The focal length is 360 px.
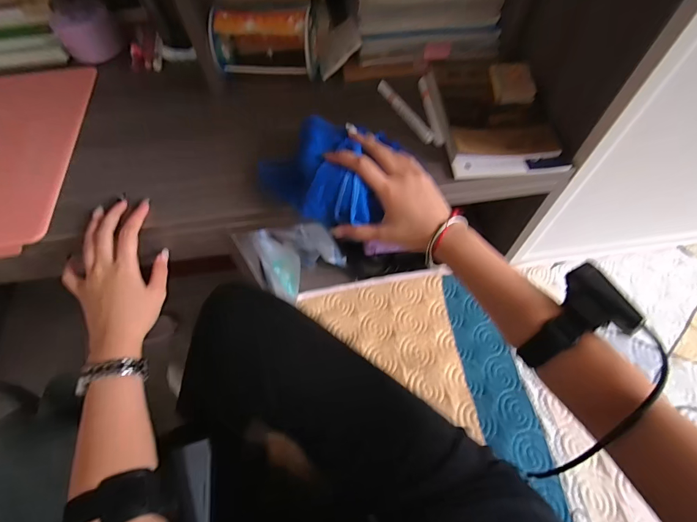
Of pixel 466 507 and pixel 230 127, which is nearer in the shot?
pixel 466 507

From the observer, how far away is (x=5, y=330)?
1150 millimetres

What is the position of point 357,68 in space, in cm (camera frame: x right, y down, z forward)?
(1.5, -29.2, 54.4)

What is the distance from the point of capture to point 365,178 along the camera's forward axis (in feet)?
1.237

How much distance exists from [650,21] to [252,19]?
1.439ft

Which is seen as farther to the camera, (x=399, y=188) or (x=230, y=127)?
(x=230, y=127)

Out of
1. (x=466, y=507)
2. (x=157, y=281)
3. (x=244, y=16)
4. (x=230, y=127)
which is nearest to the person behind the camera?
(x=466, y=507)

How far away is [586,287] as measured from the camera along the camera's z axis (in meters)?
0.323

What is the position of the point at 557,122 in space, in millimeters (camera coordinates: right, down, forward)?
(268, -178, 452)

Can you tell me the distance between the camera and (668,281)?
0.669 meters

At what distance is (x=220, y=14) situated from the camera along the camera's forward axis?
0.475m

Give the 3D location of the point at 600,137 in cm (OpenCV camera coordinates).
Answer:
(28.3, -13.8, 39.5)

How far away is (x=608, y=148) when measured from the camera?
0.399 meters

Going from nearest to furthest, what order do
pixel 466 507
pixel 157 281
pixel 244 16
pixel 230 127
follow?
pixel 466 507 < pixel 157 281 < pixel 244 16 < pixel 230 127

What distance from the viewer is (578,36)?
396 millimetres

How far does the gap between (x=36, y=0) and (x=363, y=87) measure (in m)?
0.512

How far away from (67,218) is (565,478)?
29.04 inches

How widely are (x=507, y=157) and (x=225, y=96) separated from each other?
39.6 centimetres

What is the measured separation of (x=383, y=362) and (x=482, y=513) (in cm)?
27.7

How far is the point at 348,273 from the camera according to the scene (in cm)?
72.7

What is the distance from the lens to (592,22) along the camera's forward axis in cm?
37.5

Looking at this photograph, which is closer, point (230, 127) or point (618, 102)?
point (618, 102)

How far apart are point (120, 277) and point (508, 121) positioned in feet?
1.645
